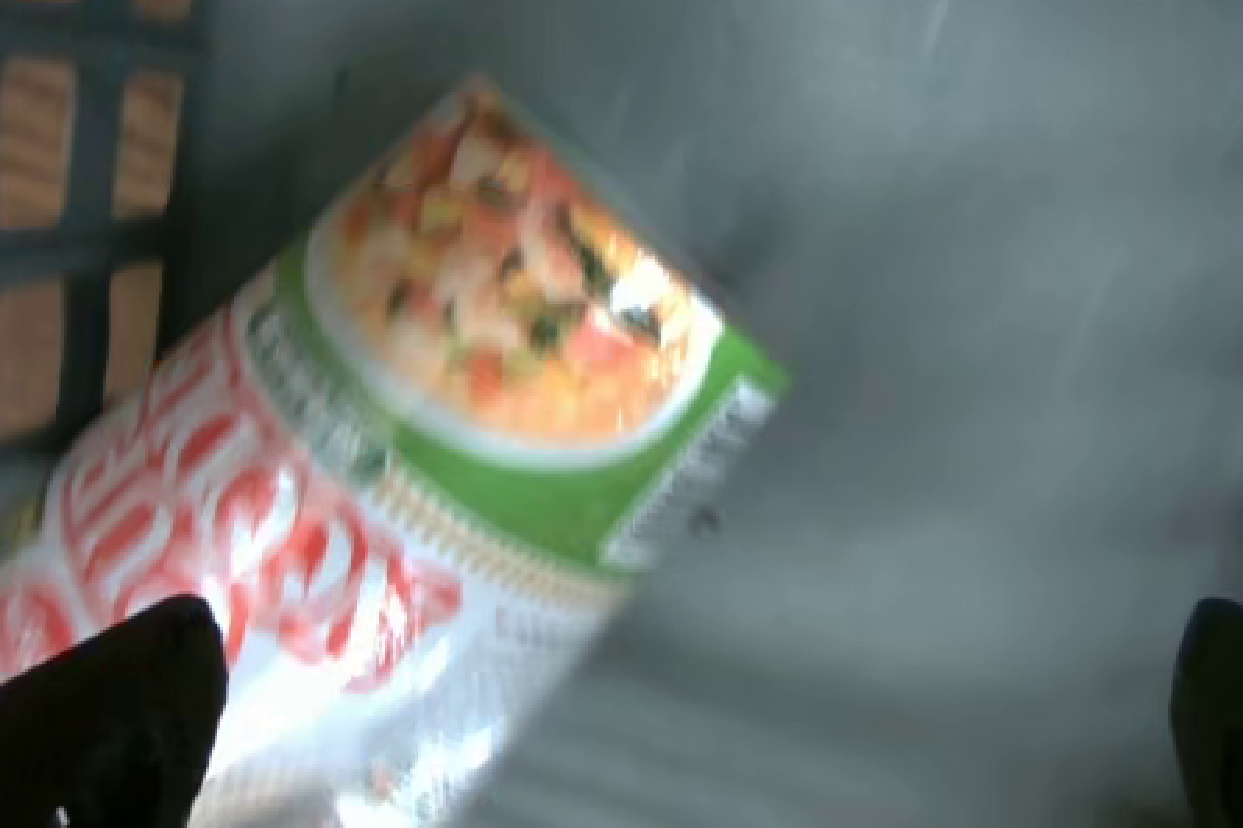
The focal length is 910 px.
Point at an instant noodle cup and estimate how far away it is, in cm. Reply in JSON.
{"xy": [405, 464], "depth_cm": 11.9}
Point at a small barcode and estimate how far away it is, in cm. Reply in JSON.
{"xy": [684, 489], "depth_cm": 13.3}
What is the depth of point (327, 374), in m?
0.12
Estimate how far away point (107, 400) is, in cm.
17.7
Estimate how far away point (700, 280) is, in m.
0.19
